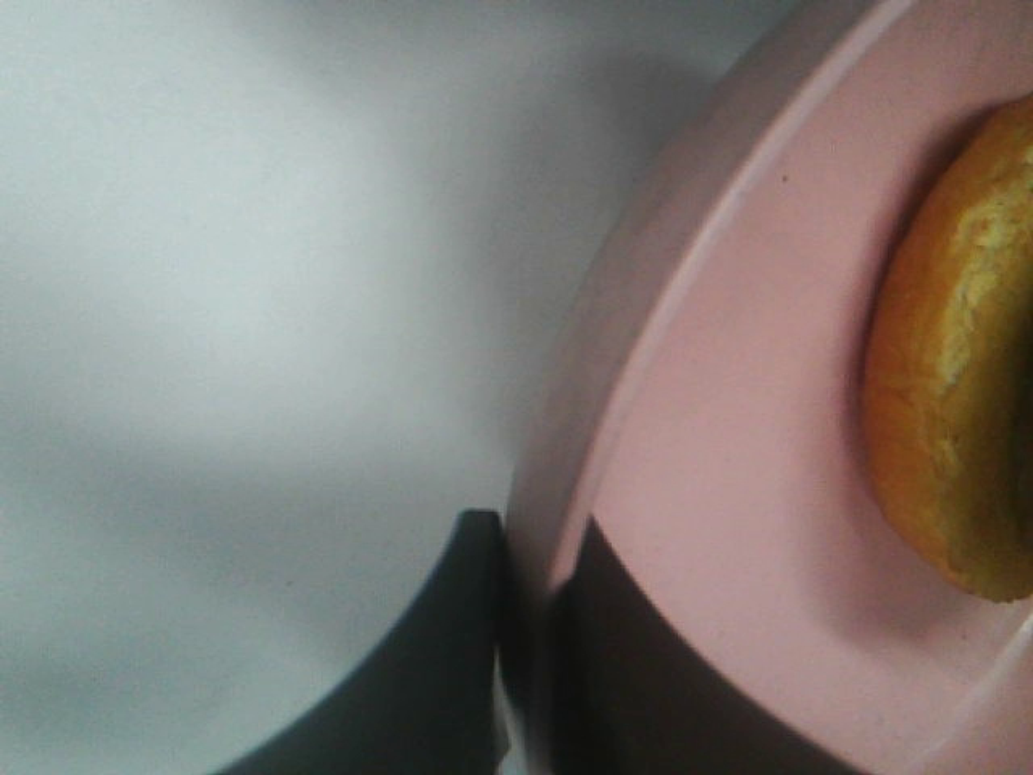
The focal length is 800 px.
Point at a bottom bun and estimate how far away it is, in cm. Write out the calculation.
Location: (962, 388)
Edge pixels: (946, 168), (946, 577)
Size in pixels = 577 − 168 = 409 px
Real size ≈ 7.4 cm
Depth = focal length × real size / size in pixels = 800 × 7.4 / 409 = 14.5 cm
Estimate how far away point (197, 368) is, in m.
0.188
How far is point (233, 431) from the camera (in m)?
0.197
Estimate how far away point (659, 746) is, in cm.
6.3
